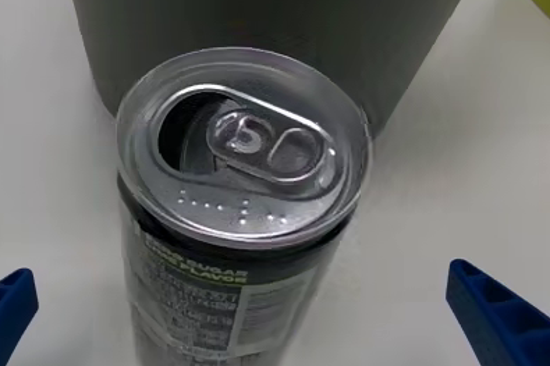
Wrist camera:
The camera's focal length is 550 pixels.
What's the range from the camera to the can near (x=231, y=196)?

10.5 cm

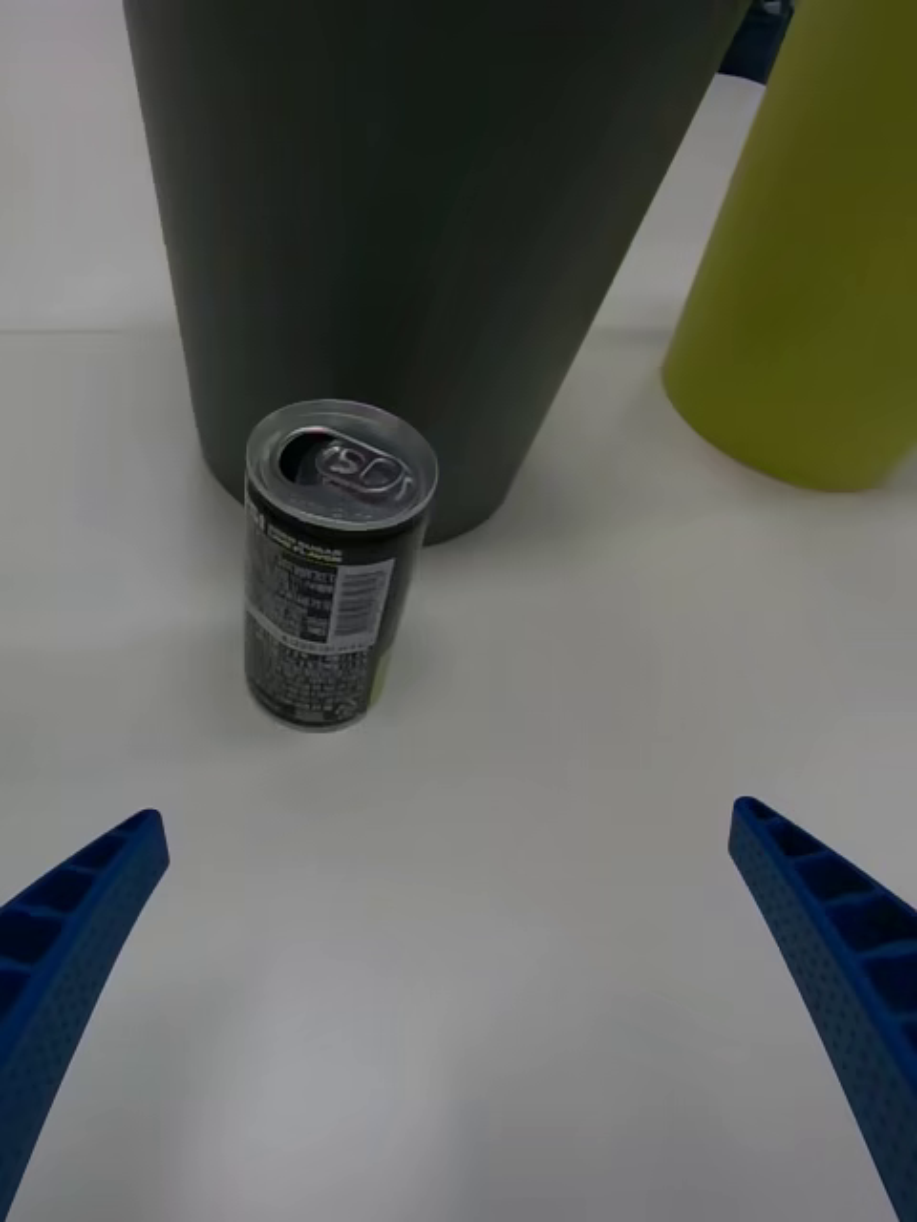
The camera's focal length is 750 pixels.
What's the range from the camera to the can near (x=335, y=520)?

19.3 cm

